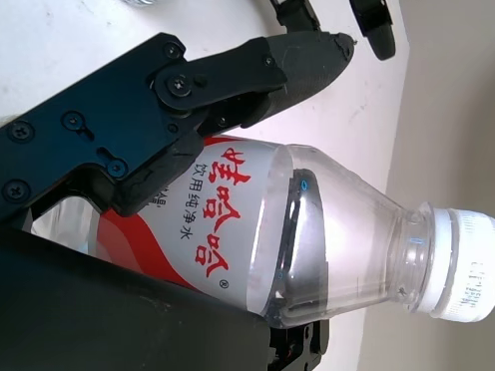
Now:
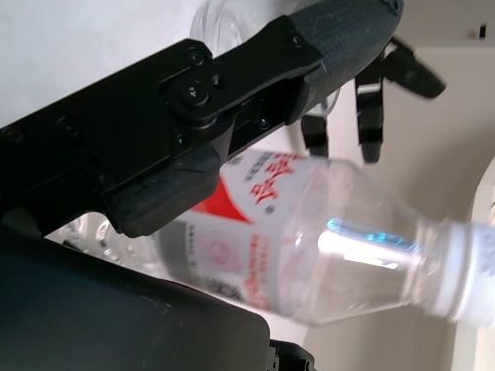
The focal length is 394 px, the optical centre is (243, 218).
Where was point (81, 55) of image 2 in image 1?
out of view
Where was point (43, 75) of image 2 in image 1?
out of view
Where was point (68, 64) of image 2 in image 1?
out of view
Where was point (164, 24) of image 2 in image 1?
out of view
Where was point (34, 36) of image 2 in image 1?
out of view
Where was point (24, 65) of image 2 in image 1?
out of view
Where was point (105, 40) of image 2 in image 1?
out of view
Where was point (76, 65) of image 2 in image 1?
out of view
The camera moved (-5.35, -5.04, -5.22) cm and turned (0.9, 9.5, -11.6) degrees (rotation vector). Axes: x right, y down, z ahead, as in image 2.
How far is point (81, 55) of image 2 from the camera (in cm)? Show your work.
In image 1: out of view, so can't triangulate
Depth by eye ≈ 16.3 cm
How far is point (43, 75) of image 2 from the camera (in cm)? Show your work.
In image 1: out of view, so can't triangulate
Depth by eye ≈ 14.9 cm
